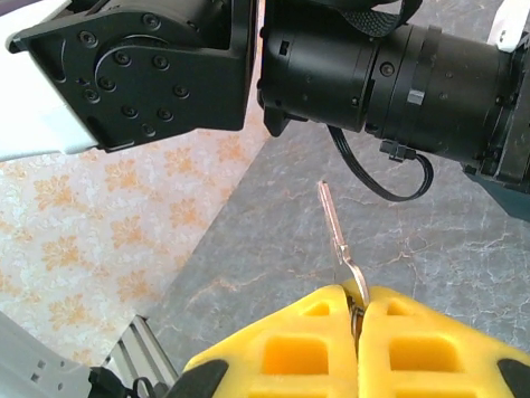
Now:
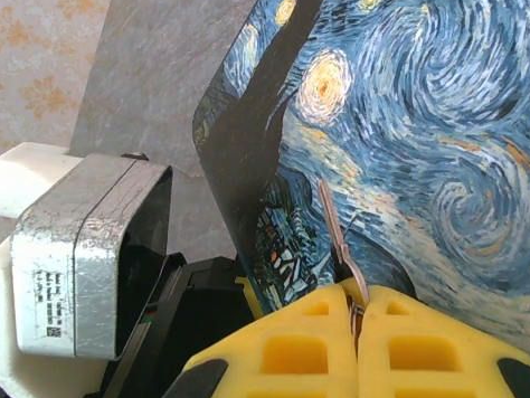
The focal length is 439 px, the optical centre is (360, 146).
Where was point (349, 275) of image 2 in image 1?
on the gripper
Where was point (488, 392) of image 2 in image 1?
on the gripper
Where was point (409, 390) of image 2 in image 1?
on the gripper
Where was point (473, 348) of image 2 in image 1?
on the gripper
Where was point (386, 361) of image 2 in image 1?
on the gripper
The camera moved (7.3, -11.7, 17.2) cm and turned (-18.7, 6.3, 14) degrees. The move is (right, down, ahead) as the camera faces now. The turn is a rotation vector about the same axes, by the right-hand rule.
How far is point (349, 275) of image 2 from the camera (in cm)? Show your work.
Match in image 1: it moves with the camera, so can't triangulate
Depth ~ 9.4 cm
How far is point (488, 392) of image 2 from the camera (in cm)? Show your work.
Match in image 1: it moves with the camera, so can't triangulate
Depth ~ 5.7 cm
